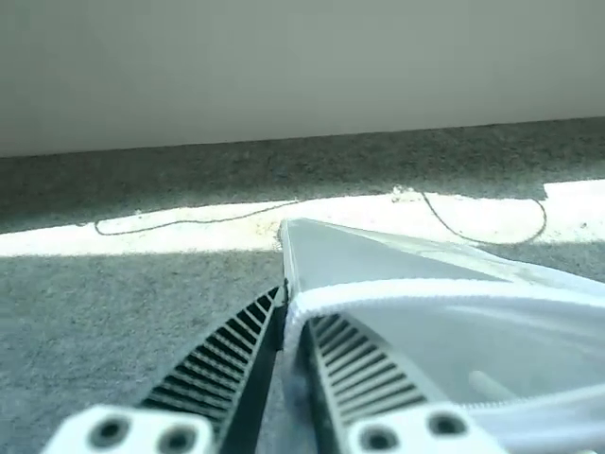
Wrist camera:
Is the spot at pixel x=31, y=373 less than 500 mm away from where the picture was taken? Return a boolean. Answer: True
What distance separates the spot at pixel x=508, y=101 from the spot at pixel x=78, y=143? Answer: Approximately 494 mm
Depth estimate for the spot at pixel x=508, y=101, please. Answer: Approximately 481 mm
depth from camera for the spot at pixel x=591, y=127 Answer: Approximately 480 mm
